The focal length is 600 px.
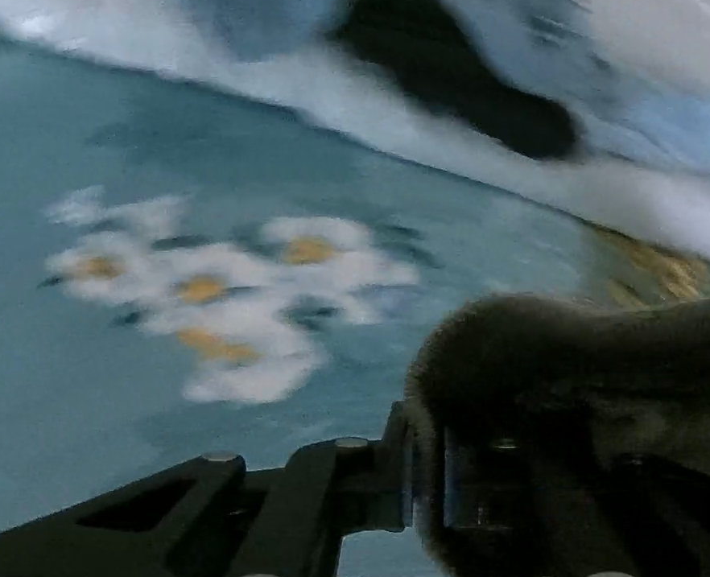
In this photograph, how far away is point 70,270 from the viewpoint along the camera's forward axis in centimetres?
33.7

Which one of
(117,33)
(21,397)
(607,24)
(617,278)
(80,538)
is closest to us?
(80,538)

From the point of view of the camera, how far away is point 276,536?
0.073 metres

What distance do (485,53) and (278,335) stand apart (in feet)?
0.830

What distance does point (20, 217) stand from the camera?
1.124 feet

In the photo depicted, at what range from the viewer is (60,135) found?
38.2cm

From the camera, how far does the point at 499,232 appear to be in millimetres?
444

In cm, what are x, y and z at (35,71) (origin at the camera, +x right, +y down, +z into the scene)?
(-25.7, -16.4, 40.2)

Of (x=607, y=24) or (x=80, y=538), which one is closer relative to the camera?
(x=80, y=538)

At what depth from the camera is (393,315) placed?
15.05 inches

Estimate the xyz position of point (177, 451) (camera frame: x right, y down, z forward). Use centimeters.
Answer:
(-9.6, 8.6, 30.2)

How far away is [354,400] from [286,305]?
7.2 centimetres

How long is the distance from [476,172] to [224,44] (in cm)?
21.6

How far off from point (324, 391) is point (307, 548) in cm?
27.4

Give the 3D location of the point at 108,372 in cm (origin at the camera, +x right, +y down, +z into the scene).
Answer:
(-13.9, 4.7, 31.3)

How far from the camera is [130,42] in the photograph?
0.404 meters

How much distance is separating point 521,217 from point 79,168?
33.4 cm

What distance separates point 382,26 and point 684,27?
0.582 meters

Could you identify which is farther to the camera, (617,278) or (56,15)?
(617,278)

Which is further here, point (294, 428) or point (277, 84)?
point (277, 84)

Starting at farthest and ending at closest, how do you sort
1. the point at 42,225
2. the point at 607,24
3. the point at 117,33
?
the point at 607,24
the point at 117,33
the point at 42,225

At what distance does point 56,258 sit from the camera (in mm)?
338

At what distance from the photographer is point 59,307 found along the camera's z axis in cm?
32.3
